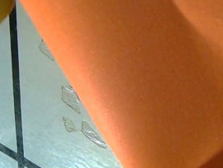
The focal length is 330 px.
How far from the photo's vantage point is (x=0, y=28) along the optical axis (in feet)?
0.40

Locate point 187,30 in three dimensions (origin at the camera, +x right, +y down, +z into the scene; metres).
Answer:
(0.017, -0.012, 0.070)

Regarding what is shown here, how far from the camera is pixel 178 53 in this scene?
74mm

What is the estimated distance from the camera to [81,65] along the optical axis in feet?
0.32

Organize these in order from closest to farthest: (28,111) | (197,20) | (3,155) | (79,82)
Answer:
(197,20) → (79,82) → (28,111) → (3,155)

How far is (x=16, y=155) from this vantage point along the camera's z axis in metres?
0.14

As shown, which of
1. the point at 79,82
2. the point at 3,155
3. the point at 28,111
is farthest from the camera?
the point at 3,155

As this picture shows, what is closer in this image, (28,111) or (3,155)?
(28,111)

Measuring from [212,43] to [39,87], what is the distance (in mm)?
68

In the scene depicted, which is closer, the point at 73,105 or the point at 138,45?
the point at 138,45

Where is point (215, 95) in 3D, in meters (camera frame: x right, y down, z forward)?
(0.023, 0.003, 0.071)

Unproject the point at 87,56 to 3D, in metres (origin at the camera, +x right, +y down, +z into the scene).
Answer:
(-0.006, -0.008, 0.094)

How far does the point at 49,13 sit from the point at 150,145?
0.05 meters

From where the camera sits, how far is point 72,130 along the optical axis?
0.11 m

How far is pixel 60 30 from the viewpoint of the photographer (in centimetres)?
9.9

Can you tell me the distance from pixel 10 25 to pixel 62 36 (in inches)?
1.08

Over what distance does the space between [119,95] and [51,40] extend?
29 mm

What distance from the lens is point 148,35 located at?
0.08 m

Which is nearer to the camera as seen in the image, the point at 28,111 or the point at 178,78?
the point at 178,78

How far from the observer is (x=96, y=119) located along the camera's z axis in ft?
0.33

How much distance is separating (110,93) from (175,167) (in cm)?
2.7

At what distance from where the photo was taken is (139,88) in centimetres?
8.5
